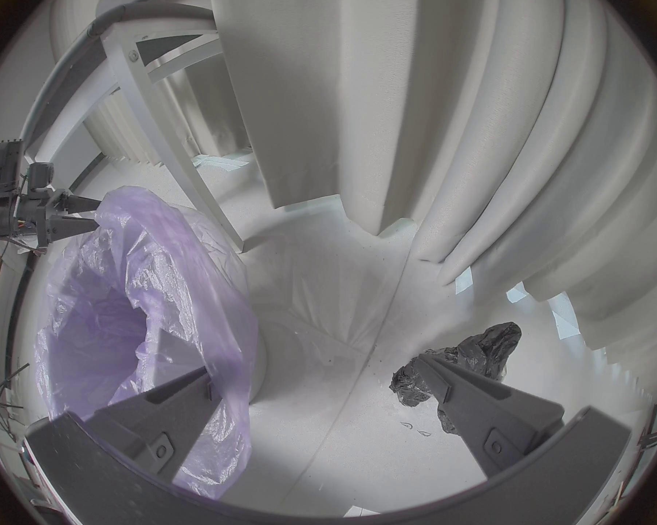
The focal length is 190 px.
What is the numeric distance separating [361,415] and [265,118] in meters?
0.476

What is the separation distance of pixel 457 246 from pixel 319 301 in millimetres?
240

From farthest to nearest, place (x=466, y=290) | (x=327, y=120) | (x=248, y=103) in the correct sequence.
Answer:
(x=466, y=290) → (x=327, y=120) → (x=248, y=103)

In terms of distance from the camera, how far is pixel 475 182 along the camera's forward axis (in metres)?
0.166

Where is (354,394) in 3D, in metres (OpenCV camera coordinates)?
(0.040, 0.200, 0.250)

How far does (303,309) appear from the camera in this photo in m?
0.319

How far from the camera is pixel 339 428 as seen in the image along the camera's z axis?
224mm

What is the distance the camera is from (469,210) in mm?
196

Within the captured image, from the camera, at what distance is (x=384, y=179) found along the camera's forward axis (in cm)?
24.1

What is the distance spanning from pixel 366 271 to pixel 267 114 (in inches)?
12.31

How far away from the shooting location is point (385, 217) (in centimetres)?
31.5

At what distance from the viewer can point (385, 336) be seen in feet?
0.951

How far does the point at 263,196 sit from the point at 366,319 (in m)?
0.385

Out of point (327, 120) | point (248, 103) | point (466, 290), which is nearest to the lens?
point (248, 103)

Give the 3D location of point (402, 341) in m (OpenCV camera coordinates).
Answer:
(0.122, 0.128, 0.284)

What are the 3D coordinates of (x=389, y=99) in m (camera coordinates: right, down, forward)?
(0.064, -0.170, 0.155)

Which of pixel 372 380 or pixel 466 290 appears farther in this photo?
pixel 466 290

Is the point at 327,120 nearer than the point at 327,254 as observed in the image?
Yes

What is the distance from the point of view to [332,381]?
261 mm

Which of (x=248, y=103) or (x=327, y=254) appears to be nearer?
(x=248, y=103)

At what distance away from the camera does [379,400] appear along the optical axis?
0.796 ft

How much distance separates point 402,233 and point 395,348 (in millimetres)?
230

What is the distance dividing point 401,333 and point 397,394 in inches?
4.37
